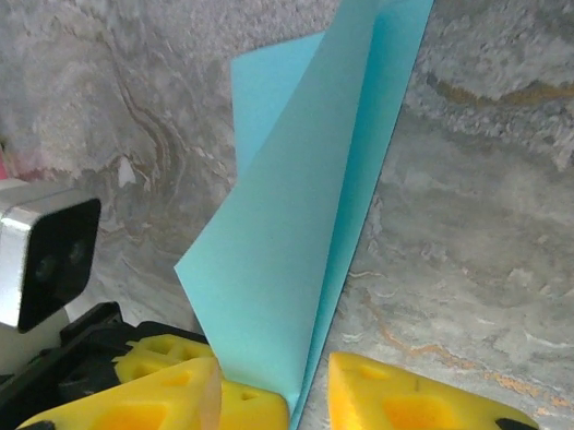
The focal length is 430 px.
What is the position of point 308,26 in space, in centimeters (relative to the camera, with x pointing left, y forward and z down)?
(-0.7, 14.9, -6.6)

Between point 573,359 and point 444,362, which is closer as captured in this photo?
point 573,359

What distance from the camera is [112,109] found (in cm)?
25.7

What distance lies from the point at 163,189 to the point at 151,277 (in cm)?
5.3

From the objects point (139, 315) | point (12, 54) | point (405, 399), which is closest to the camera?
point (405, 399)

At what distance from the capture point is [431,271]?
0.407 ft

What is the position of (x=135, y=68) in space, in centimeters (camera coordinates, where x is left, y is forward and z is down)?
(8.5, 23.4, -8.2)

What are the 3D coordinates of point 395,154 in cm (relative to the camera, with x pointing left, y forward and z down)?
(-3.3, 12.9, -1.8)

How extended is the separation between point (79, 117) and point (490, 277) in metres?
0.28

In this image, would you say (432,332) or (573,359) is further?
(432,332)

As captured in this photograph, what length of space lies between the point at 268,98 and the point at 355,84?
2.03 inches

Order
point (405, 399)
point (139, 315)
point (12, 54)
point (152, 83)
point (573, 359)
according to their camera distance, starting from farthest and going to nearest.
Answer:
point (12, 54), point (139, 315), point (152, 83), point (573, 359), point (405, 399)

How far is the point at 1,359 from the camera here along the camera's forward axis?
14.9cm

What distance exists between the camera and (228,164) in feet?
0.60

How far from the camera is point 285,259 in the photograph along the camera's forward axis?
0.454ft

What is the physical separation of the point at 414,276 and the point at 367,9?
7.7 cm

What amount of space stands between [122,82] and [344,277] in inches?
7.19

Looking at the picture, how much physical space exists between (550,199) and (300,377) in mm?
99

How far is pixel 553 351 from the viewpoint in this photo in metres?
0.10

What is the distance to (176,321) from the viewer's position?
223 millimetres

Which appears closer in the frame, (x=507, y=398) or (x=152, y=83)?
(x=507, y=398)

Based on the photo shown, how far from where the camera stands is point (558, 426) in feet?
0.34

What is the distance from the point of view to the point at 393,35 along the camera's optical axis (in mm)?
126
